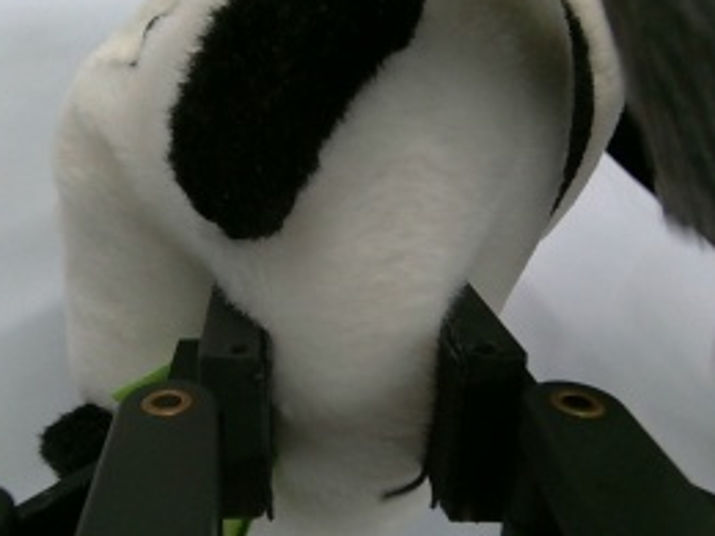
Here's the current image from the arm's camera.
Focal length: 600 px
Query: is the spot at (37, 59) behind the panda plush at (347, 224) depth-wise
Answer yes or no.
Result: yes
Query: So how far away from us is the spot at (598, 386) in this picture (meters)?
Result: about 0.322 meters
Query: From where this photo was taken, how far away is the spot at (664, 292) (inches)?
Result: about 16.8 inches
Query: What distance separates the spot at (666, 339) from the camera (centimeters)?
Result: about 39.0 centimeters
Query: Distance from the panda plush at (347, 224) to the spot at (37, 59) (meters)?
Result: about 0.207 meters
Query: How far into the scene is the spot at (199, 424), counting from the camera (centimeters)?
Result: about 6.6 centimeters
